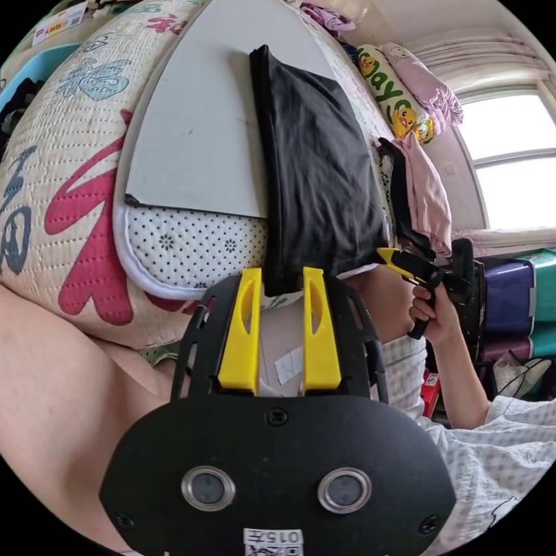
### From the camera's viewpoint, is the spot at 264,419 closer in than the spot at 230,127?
Yes

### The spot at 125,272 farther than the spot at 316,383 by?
4.5 centimetres

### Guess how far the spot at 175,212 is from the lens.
11.8 centimetres

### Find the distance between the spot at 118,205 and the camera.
9.2 centimetres

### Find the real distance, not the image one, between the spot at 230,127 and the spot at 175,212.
9.5 centimetres

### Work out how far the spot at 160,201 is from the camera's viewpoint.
10.9 centimetres

